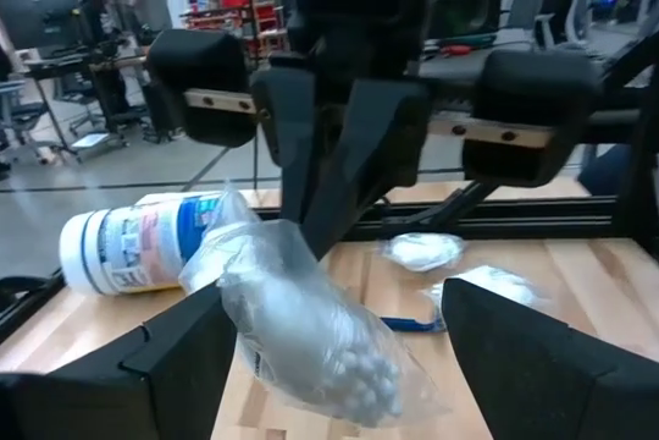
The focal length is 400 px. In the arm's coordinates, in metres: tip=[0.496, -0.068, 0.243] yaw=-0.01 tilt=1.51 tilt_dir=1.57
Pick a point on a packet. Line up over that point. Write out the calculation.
Packet: at (303, 311)
Going straight down, the gripper lands at: (343, 316)
Error right in the picture: about -0.011 m
Error up in the picture: about -0.004 m
Picture right, in the arm's axes = (cos(yaw), sin(yaw)) = (cos(-0.01), sin(-0.01)) = (1.000, -0.010)
Picture up, in the arm's axes = (-sin(yaw), cos(yaw)) = (0.010, 1.000)
Move = error right * picture right + error up * picture up = -0.011 * (1.000, -0.010) + (-0.004) * (0.010, 1.000) = (-0.011, -0.004) m
New position = tip + move = (0.496, -0.068) + (-0.011, -0.004) = (0.485, -0.072) m
Distance to move = sqrt((-0.011)^2 + (-0.004)^2) = 0.012 m
Lined up to begin with (within 0.02 m)? 0.012 < 0.02, so yes
